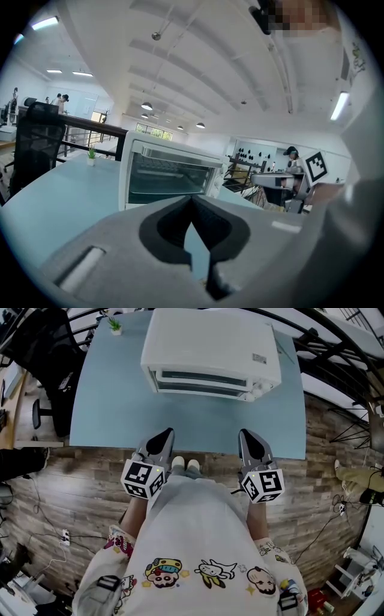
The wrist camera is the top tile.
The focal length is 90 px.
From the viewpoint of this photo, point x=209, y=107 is 17 feet away.
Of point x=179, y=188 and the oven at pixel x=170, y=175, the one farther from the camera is the oven at pixel x=170, y=175.
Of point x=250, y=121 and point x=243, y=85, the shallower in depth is point x=243, y=85.
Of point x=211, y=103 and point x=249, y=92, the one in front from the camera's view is point x=249, y=92.
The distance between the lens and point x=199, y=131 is 20 feet.
